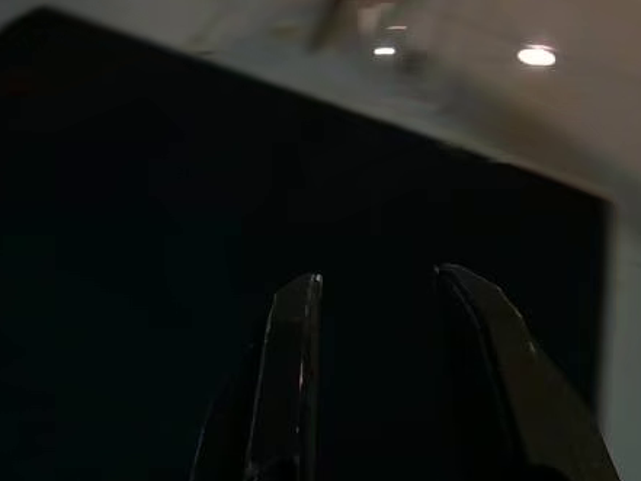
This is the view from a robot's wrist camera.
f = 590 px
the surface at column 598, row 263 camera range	0.938 meters
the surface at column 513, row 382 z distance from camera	0.074 meters
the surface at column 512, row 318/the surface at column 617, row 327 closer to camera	The surface at column 512, row 318
